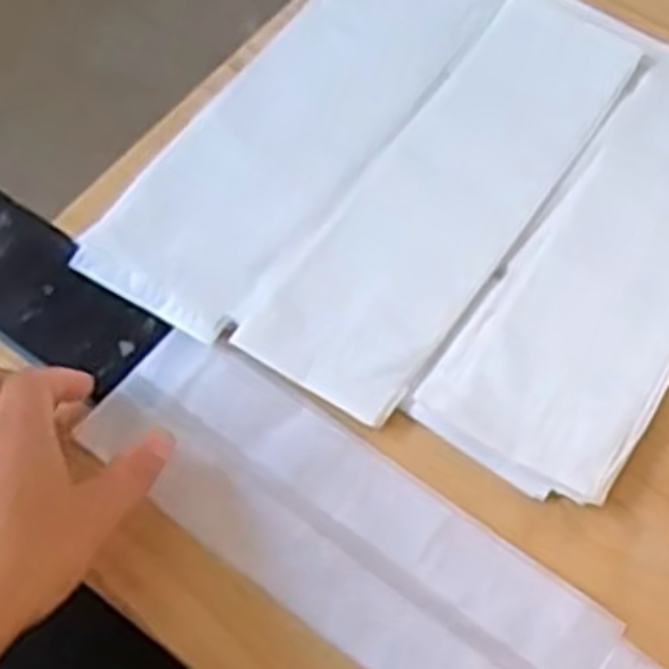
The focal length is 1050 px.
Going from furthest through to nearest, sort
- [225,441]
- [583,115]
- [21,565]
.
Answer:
[583,115] → [225,441] → [21,565]

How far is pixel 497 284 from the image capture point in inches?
19.70

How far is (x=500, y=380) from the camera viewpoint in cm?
47.2

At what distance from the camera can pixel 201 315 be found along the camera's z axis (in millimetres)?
507

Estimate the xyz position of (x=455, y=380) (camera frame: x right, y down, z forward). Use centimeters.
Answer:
(5.6, 2.1, 47.5)

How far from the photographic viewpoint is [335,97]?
561 mm

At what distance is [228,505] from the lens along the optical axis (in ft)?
1.54

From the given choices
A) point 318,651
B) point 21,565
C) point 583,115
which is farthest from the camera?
point 583,115

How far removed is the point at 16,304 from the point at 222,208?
11.2 centimetres

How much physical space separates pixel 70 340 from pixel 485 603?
0.24 meters

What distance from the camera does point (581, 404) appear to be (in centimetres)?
46.0

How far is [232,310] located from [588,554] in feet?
0.66

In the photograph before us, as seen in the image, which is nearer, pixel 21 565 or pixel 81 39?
pixel 21 565

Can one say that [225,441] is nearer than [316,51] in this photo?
Yes

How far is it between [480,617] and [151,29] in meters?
1.20

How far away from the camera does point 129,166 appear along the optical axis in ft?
1.83

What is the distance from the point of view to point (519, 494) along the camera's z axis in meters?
0.45

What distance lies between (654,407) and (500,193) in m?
0.14

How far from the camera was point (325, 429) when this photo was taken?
474 mm

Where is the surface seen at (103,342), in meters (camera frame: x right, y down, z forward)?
(-0.108, 0.004, 0.521)

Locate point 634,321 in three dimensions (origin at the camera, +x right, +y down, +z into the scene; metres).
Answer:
(0.140, -0.006, 0.479)

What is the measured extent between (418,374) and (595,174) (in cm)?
14.1

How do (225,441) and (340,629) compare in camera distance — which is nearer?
(340,629)
